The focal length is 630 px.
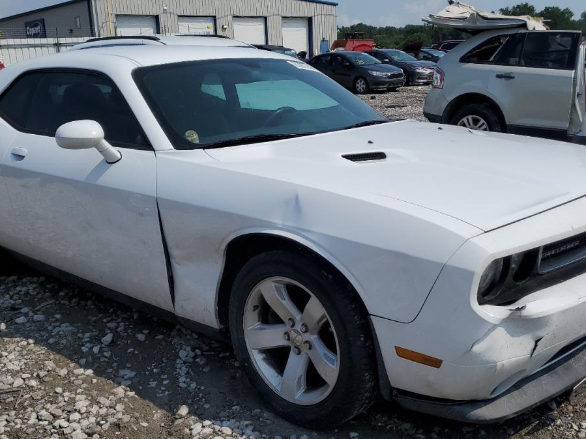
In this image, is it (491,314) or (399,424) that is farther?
(399,424)

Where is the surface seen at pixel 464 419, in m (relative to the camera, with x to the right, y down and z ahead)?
(0.62, 0.72, 2.25)

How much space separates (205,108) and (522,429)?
212 cm

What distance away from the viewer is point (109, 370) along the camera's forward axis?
325cm

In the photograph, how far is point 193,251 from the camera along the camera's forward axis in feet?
9.32

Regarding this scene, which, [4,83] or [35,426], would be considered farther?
[4,83]

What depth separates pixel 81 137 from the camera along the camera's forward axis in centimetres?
288

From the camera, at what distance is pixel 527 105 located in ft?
24.6

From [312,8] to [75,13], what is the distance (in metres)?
17.9

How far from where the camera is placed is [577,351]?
101 inches

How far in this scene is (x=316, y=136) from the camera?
3236 mm

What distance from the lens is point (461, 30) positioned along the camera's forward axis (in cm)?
822

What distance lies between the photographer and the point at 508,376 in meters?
2.21

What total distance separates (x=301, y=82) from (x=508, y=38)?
4969mm

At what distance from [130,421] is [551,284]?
188cm

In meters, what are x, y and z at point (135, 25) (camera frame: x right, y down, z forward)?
(-10.23, -12.62, 40.70)

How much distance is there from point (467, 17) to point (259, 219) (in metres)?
6.50

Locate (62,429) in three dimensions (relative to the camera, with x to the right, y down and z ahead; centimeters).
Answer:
(-104, 94, 276)

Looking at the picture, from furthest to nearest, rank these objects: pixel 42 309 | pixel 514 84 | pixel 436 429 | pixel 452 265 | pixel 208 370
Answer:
pixel 514 84, pixel 42 309, pixel 208 370, pixel 436 429, pixel 452 265

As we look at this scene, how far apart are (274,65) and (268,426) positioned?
7.20 feet

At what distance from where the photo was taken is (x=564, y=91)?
7.20 m

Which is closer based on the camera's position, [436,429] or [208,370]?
[436,429]

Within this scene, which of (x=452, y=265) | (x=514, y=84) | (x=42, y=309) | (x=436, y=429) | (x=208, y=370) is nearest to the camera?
(x=452, y=265)
